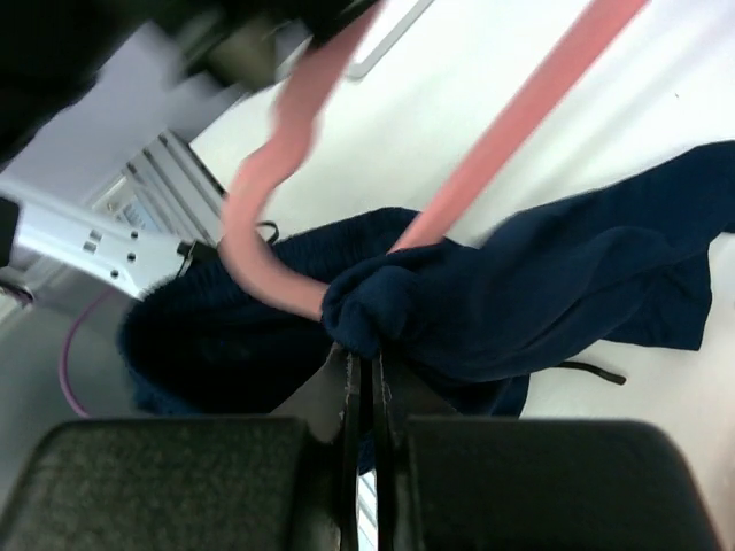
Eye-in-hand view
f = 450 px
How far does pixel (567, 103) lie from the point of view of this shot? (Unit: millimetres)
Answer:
488
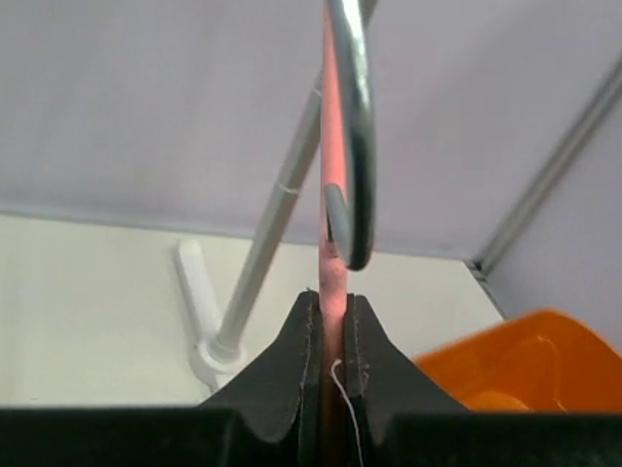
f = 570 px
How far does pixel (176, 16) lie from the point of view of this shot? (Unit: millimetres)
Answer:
634
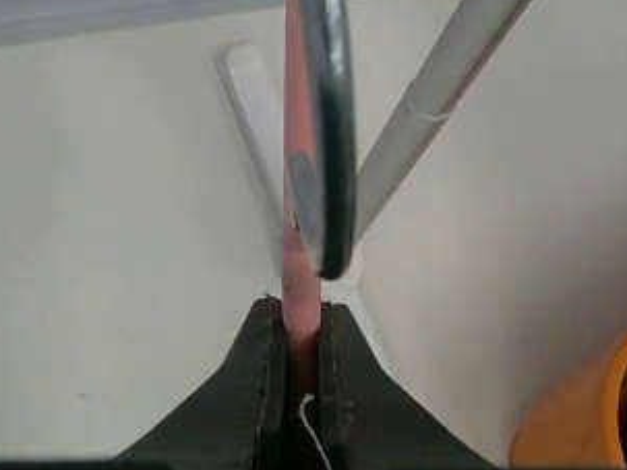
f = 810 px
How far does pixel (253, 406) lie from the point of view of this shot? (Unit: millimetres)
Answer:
94
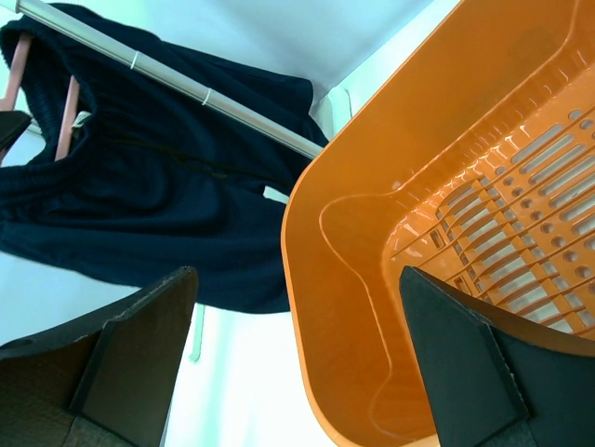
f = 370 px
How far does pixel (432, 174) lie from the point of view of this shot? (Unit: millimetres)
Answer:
402
